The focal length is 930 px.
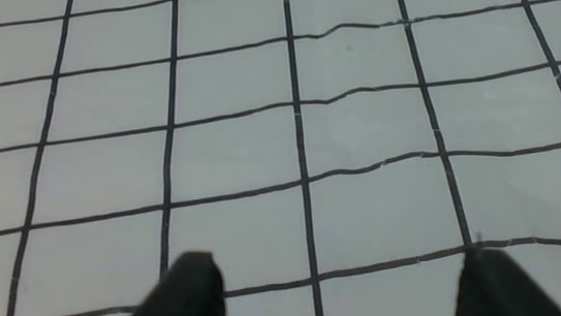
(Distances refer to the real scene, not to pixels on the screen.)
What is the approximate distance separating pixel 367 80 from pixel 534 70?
0.060 m

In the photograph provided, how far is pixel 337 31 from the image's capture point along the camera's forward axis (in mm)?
360

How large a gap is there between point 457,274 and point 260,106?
0.100 m

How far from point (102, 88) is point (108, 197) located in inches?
2.21

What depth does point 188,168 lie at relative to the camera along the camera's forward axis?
32.3cm

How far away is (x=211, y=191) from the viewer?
314 millimetres

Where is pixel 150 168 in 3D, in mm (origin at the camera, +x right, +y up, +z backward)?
(-45, -4, -326)

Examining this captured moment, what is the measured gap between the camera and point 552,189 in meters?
0.293

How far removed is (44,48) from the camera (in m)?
0.380

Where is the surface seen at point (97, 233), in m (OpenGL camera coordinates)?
(-0.059, -0.024, -0.310)

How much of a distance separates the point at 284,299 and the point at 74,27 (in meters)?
0.167

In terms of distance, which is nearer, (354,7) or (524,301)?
(524,301)

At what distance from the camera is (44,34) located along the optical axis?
387 millimetres

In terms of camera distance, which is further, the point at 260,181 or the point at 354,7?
the point at 354,7

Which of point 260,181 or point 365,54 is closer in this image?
point 260,181

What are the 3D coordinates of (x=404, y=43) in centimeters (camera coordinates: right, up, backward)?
(4.7, 4.3, -35.0)

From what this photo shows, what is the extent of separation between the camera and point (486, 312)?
0.327 ft

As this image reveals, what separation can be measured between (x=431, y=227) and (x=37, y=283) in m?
0.124

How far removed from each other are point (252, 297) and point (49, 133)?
111 millimetres

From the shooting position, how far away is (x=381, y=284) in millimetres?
279

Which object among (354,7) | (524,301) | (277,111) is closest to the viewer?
(524,301)

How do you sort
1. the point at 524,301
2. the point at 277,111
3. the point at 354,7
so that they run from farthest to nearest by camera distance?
the point at 354,7 → the point at 277,111 → the point at 524,301

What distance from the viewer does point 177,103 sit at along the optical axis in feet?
1.135
